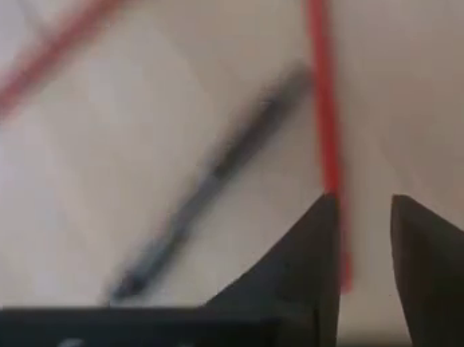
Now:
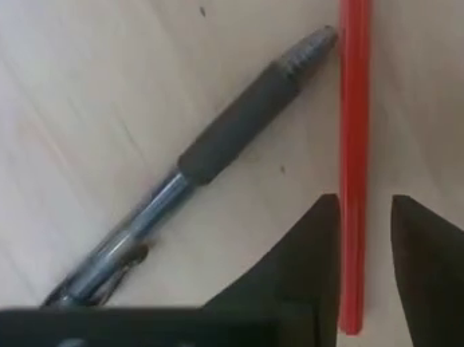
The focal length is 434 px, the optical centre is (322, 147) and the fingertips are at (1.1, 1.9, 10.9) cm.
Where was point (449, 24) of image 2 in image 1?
[388, 58]
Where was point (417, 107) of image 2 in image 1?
[374, 121]
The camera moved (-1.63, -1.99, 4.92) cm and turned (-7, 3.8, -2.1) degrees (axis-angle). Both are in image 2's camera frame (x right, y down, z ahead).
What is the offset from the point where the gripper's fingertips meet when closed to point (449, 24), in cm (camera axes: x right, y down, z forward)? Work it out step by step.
Match in image 1: (388, 58)
Lens distortion: small
Corrected for the turn = (388, 58) rotated by (7, -3.8, 2.1) degrees = (365, 4)
Shift in x = 365 - 449 = -84 px
Pixels from centre = 365 - 322 = 43 px
Depth = (focal length · move right - pixels from centre · move ahead) / shift = (434 · (-1.63) - 43 · 4.92) / (-84) = (-707.42 - 211.56) / (-84) = -918.98 / (-84) = 10.9 cm
Right of the camera = (x - centre x) · depth / focal length = (449 - 322) · 10.9 / 434 = 3.2 cm
Down from the camera = (y - centre y) · depth / focal length = (24 - 147) · 10.9 / 434 = -3.1 cm
From the fingertips = (right, down, depth) - fingertips = (3.2, -3.1, 10.9) - (1.1, 1.9, 10.9) = (2.1, -5.0, 0.0) cm
Would the fingertips close on that exact spot? no
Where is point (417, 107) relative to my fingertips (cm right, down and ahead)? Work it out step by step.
Match in image 1: (374, 121)
Lens distortion: small
Corrected for the turn = (374, 121) rotated by (7, -3.8, 2.1) degrees = (347, 69)
Shift in x = 347 - 417 = -70 px
Pixels from centre = 347 - 322 = 25 px
Depth = (focal length · move right - pixels from centre · move ahead) / shift = (434 · (-1.63) - 25 · 4.92) / (-70) = (-707.42 - 123) / (-70) = -830.42 / (-70) = 11.9 cm
Right of the camera = (x - centre x) · depth / focal length = (417 - 322) · 11.9 / 434 = 2.6 cm
Down from the camera = (y - centre y) · depth / focal length = (107 - 147) · 11.9 / 434 = -1.1 cm
From the fingertips = (right, down, depth) - fingertips = (2.6, -1.1, 11.9) - (1.1, 1.9, 10.9) = (1.5, -3.0, 1.0) cm
Would the fingertips close on that exact spot? no
